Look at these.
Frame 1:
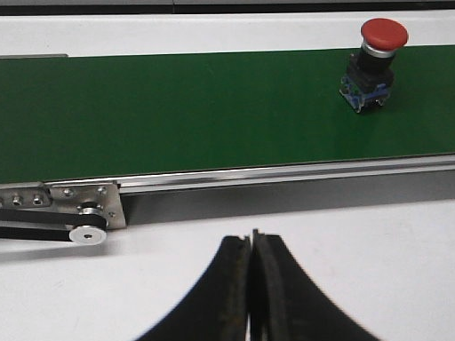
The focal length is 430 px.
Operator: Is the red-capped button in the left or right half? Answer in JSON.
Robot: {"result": "right"}
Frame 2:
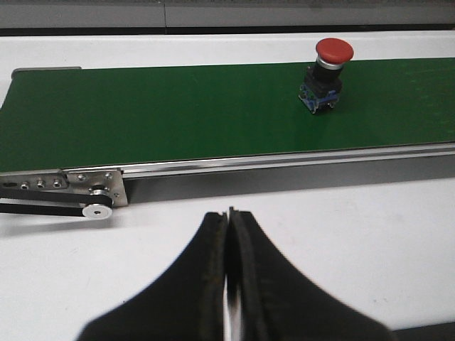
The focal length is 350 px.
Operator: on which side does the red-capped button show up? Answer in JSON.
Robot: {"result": "right"}
